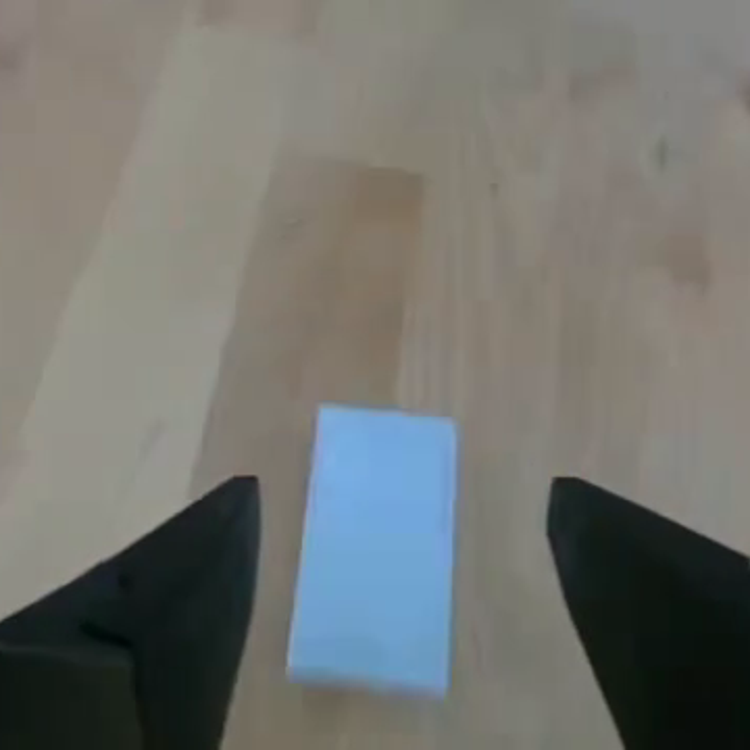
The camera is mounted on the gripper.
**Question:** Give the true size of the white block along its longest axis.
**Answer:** Maybe 6.0 cm.

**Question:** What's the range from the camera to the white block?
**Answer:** Close to 14.7 cm.

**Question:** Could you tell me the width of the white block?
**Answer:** Best guess: 3.3 cm.

